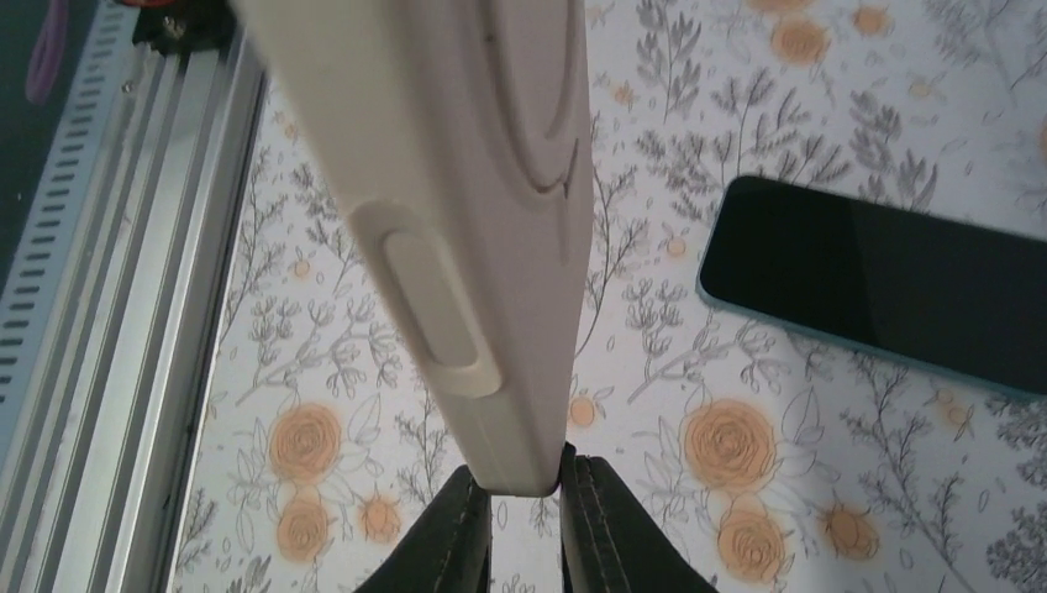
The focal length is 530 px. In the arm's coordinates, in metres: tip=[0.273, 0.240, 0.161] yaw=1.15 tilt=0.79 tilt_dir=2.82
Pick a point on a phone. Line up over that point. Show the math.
Phone: at (914, 287)
Going straight down, the gripper lands at: (536, 490)
Gap right in the image ~ 0.152 m
Gap up in the image ~ 0.082 m
Image right, in the arm's axes = (cos(yaw), sin(yaw)) = (cos(1.15), sin(1.15)) = (0.408, 0.913)
Image up, in the arm's axes = (-sin(yaw), cos(yaw)) = (-0.913, 0.408)
Move = gap right * image right + gap up * image up = 0.152 * (0.408, 0.913) + 0.082 * (-0.913, 0.408) = (-0.013, 0.172) m
Target = tip + move = (0.273, 0.240) + (-0.013, 0.172) = (0.260, 0.412) m
Distance to move = sqrt((-0.013)**2 + 0.172**2) = 0.172 m
Lined up already (within 0.02 m)? 0.172 >= 0.02, so no
